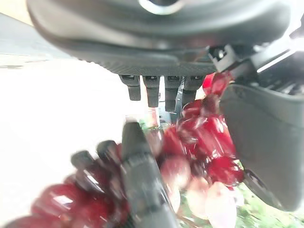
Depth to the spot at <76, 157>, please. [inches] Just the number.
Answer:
4.2
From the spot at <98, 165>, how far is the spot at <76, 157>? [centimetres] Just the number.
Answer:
1.8
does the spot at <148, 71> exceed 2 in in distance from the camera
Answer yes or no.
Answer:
Yes
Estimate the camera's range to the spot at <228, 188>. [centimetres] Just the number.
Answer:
11.0
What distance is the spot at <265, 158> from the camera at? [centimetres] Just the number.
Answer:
7.2
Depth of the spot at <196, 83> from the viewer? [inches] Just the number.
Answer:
4.8
